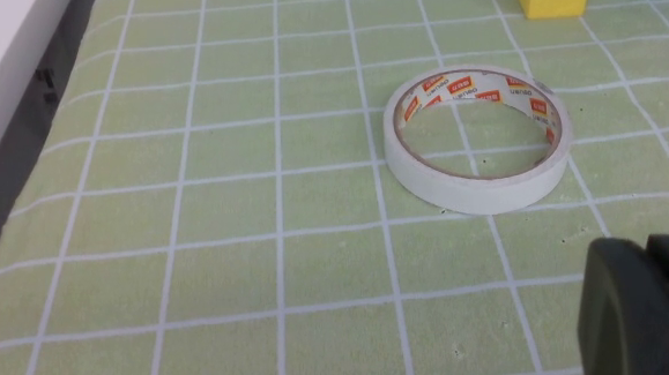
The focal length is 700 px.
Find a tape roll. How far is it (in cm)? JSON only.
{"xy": [454, 192], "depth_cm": 33.6}
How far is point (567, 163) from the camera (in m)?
0.37
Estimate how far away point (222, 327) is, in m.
0.30
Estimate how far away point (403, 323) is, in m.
0.30
